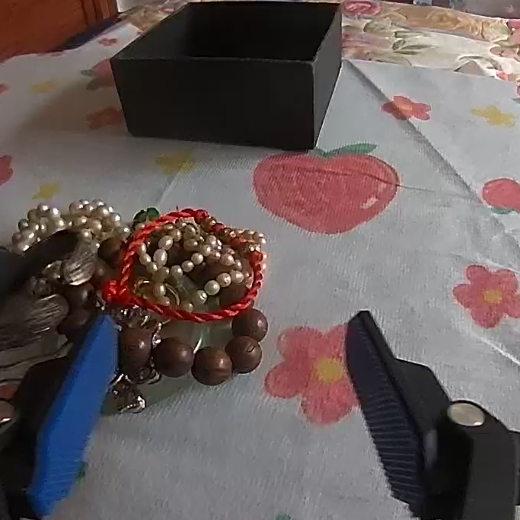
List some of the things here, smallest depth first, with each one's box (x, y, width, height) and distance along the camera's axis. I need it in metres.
1. red braided cord bracelet: [103, 208, 163, 116], 0.170 m
2. pearl necklace: [10, 199, 121, 55], 0.222 m
3. black open box: [111, 0, 230, 150], 0.248 m

